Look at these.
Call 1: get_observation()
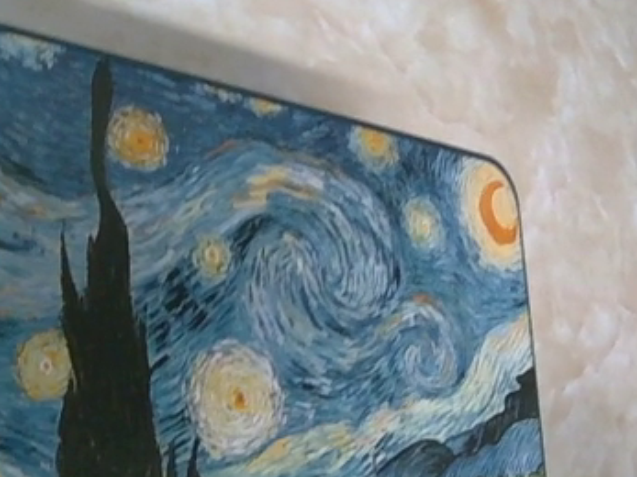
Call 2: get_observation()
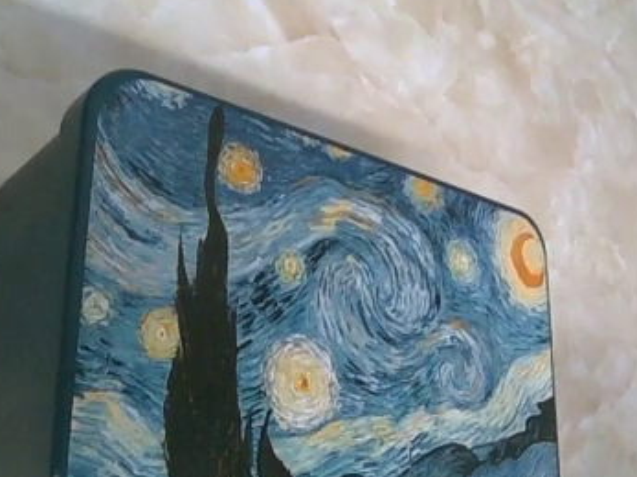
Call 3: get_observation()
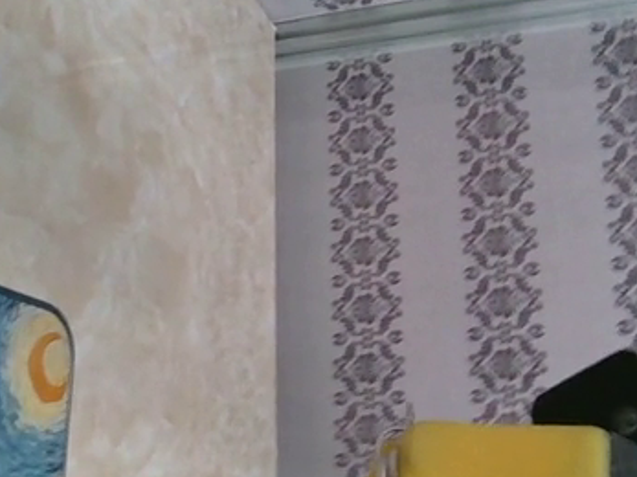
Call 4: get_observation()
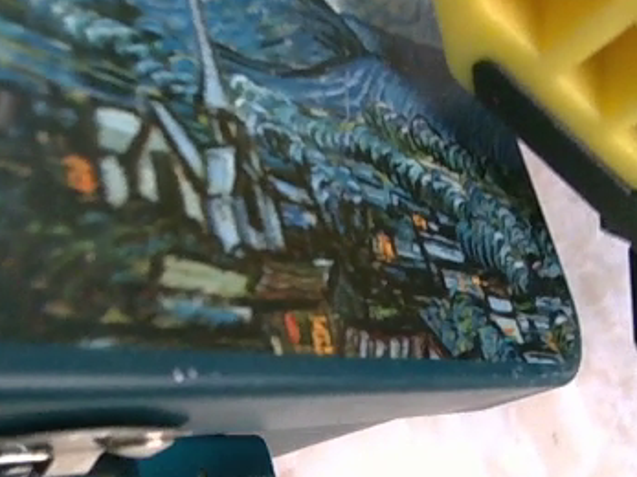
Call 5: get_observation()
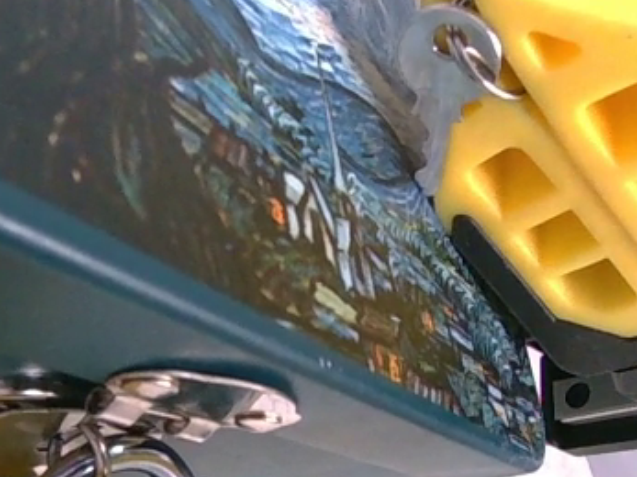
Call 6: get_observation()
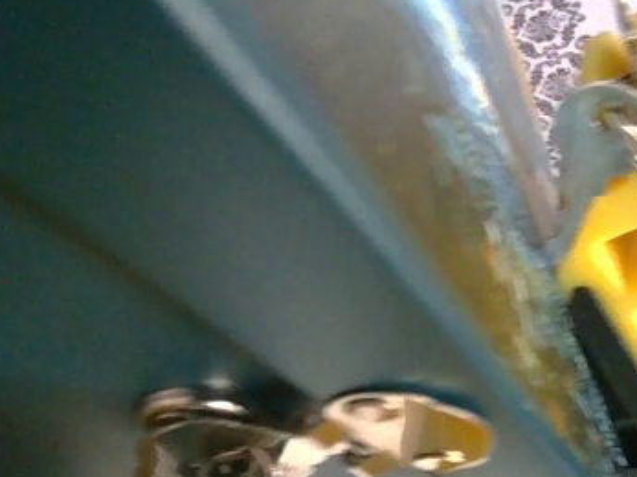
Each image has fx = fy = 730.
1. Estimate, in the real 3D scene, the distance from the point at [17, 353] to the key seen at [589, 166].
The vector from the point at [17, 353] to the key seen at [589, 166] has a length of 8.2 centimetres.
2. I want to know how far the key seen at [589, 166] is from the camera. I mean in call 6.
The photo places the key seen at [589, 166] at a depth of 10.7 centimetres.
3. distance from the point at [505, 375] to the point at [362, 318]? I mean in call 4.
The distance from the point at [505, 375] to the point at [362, 318] is 2.7 centimetres.
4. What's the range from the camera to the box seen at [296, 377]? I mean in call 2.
The box seen at [296, 377] lies at roughly 17.5 centimetres from the camera.
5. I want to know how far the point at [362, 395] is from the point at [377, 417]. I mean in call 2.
Taking depth into account, the point at [362, 395] and the point at [377, 417] are 0.8 centimetres apart.
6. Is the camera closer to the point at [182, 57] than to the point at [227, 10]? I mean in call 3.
Yes
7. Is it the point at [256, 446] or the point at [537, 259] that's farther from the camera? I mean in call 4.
Ranking the point at [256, 446] and the point at [537, 259] by depth, the farther comes out as the point at [537, 259].
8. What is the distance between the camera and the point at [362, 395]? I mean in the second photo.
Measured from the camera, the point at [362, 395] is 18.9 centimetres away.
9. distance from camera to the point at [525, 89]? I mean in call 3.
The depth at the point at [525, 89] is 74.4 centimetres.
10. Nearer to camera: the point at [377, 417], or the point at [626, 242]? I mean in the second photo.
For the point at [377, 417] versus the point at [626, 242], closer to the camera is the point at [377, 417].
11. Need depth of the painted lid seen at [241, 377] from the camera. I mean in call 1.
The distance between the lens and the painted lid seen at [241, 377] is 14.7 centimetres.
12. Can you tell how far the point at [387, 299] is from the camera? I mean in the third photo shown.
The camera sees the point at [387, 299] at a depth of 72.4 centimetres.
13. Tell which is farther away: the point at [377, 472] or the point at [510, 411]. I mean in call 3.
Of the point at [377, 472] and the point at [510, 411], the one with the larger depth is the point at [510, 411].
